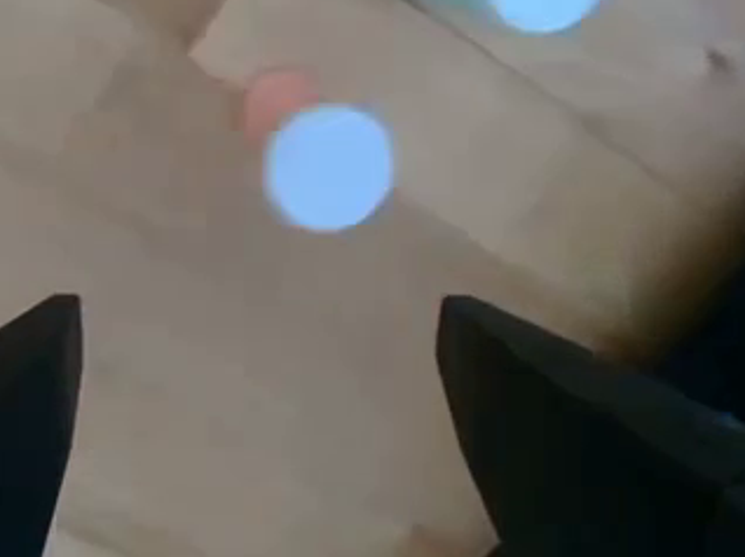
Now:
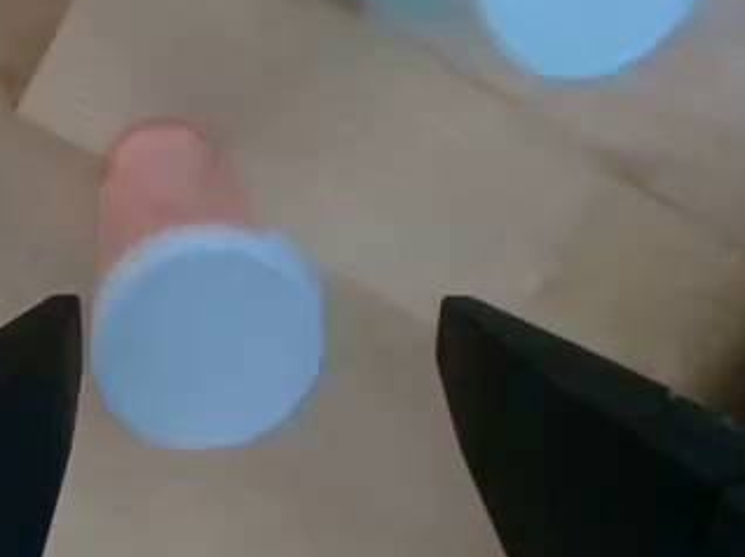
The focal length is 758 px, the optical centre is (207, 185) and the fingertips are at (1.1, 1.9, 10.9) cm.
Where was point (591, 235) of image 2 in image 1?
[565, 173]
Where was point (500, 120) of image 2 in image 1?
[504, 84]
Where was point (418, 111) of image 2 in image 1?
[450, 73]
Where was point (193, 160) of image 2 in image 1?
[303, 92]
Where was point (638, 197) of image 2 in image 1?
[601, 148]
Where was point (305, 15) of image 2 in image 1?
[378, 3]
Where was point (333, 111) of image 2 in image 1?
[394, 69]
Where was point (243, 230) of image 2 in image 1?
[352, 108]
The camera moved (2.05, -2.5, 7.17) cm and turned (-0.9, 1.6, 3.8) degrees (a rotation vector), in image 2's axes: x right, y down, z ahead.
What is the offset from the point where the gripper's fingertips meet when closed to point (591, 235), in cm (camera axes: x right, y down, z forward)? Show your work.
In image 1: (565, 173)
Lens distortion: small
With the camera's turn undone = (565, 173) rotated by (0.9, -1.6, -3.8) degrees = (538, 139)
Shift in y = 139 − 235 = -96 px
Pixels from centre = 139 − 185 = -46 px
Depth = (focal length × move down − pixels from centre × move ahead) ÷ shift = (758 × (-2.5) − (-46) × 7.17) ÷ (-96) = (-1895 − (-329.82)) ÷ (-96) = -1565.18 ÷ (-96) = 16.3 cm
Right of the camera = (x − centre x) × depth ÷ focal length = (591 − 207) × 16.3 ÷ 758 = 8.3 cm
Down from the camera = (y − centre y) × depth ÷ focal length = (235 − 185) × 16.3 ÷ 758 = 1.1 cm
Offset = (right, down, depth) − fingertips = (8.3, 1.1, 16.3) − (1.1, 1.9, 10.9) = (7.2, -0.8, 5.4) cm
Between the fingers? no
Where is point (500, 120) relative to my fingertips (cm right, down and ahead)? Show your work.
In image 1: (504, 84)
Lens distortion: small
With the camera's turn undone = (504, 84) rotated by (0.9, -1.6, -3.8) degrees = (473, 54)
Shift in y = 54 − 120 = -66 px
Pixels from centre = 54 − 185 = -131 px
Depth = (focal length × move down − pixels from centre × move ahead) ÷ shift = (758 × (-2.5) − (-131) × 7.17) ÷ (-66) = (-1895 − (-939.27)) ÷ (-66) = -955.73 ÷ (-66) = 14.5 cm
Right of the camera = (x − centre x) × depth ÷ focal length = (500 − 207) × 14.5 ÷ 758 = 5.6 cm
Down from the camera = (y − centre y) × depth ÷ focal length = (120 − 185) × 14.5 ÷ 758 = -1.2 cm
Offset = (right, down, depth) − fingertips = (5.6, -1.2, 14.5) − (1.1, 1.9, 10.9) = (4.5, -3.1, 3.6) cm
Between the fingers? no
